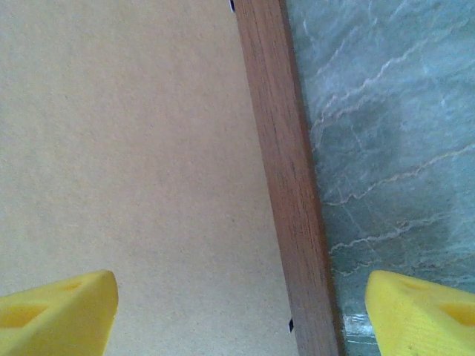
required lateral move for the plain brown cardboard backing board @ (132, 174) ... left
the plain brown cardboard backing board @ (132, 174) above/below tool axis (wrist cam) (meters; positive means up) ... 0.012
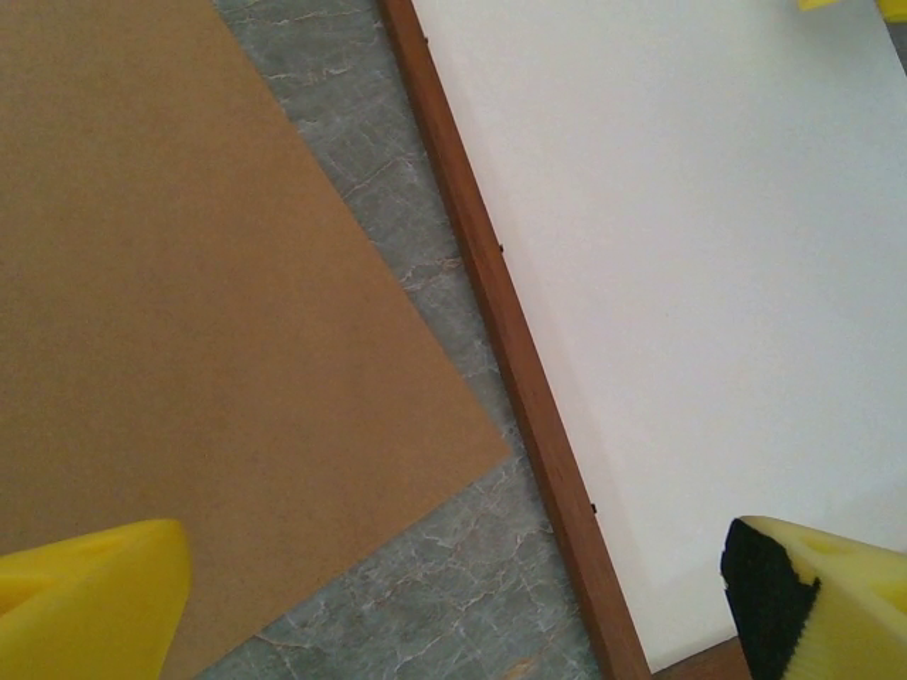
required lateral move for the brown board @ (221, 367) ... left
